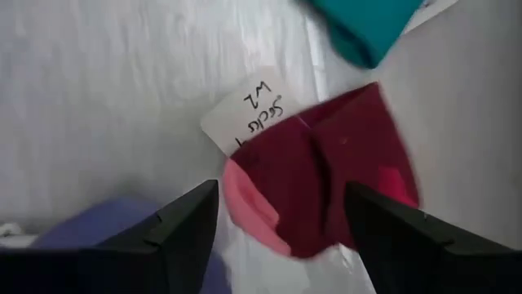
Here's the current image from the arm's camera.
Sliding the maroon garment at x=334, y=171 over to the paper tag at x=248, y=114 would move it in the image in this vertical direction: up.
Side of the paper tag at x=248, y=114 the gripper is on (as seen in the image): right
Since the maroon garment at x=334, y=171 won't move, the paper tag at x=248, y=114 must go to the right in the image to meet it.
